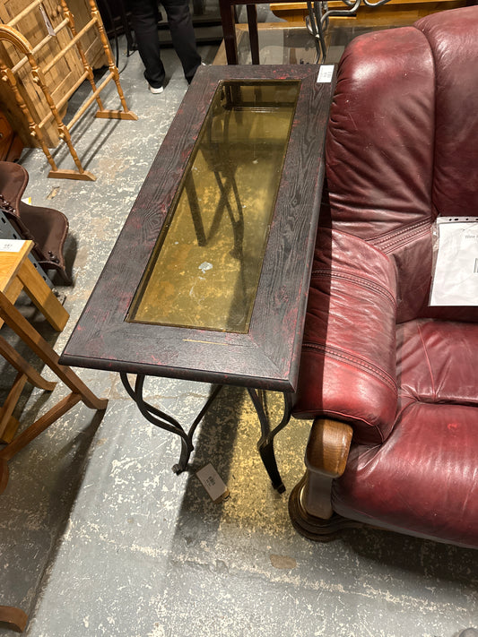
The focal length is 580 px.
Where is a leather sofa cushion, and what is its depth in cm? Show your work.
Pixel: (349, 337)
Opposite edges: (347, 235), (356, 439)
Size in the image = sqrt((356 - 347)^2 + (439 - 235)^2) = 204 px
Real size: about 50.6 cm
Depth = focal length * real size / size in the image = 580 * 50.6 / 204 = 143.9 cm
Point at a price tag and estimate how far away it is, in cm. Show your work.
Pixel: (212, 483)
Opposite edges: (203, 467), (223, 499)
Size in the image = sqrt((223 - 203)^2 + (499 - 467)^2) = 38 px
Real size: about 11.9 cm
Depth = focal length * real size / size in the image = 580 * 11.9 / 38 = 181.6 cm
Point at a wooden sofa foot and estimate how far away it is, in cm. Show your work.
Pixel: (315, 522)
Opposite edges: (289, 506), (360, 528)
Size in the image = sqrt((360 - 289)^2 + (528 - 506)^2) = 74 px
Real size: about 21.5 cm
Depth = focal length * real size / size in the image = 580 * 21.5 / 74 = 168.5 cm
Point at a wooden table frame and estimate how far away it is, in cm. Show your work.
Pixel: (275, 276)
Opposite edges: (175, 469), (297, 64)
Size in the image = sqrt((297 - 175)^2 + (469 - 64)^2) = 423 px
Real size: about 96.7 cm
Depth = focal length * real size / size in the image = 580 * 96.7 / 423 = 132.6 cm
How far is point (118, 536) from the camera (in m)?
1.729
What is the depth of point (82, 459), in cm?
189.4
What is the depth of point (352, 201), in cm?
155.1
